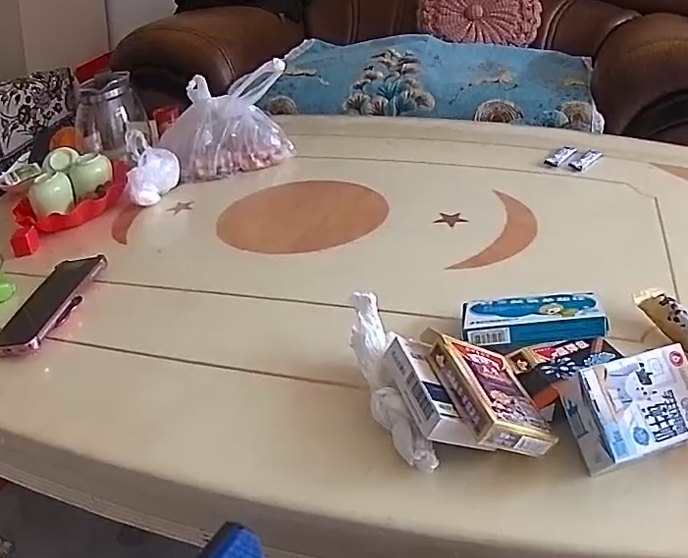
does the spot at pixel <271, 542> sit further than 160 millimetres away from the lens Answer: yes
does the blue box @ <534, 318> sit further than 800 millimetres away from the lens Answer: no
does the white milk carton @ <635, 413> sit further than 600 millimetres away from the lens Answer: no
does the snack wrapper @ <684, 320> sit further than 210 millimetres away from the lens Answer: yes
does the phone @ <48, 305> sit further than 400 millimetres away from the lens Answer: yes
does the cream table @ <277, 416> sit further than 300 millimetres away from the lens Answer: yes
